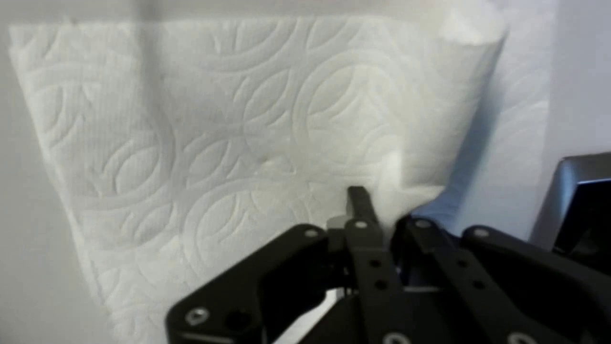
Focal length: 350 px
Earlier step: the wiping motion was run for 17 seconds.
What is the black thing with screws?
It is the robot's gripper.
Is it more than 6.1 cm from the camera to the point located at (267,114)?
yep
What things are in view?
A white embossed paper sheet, a black gripper, a pale surface and a dark object with a grey edge are in view.
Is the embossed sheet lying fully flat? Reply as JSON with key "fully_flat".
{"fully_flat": false}
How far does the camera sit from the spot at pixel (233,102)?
13.7 cm
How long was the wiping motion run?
17 seconds
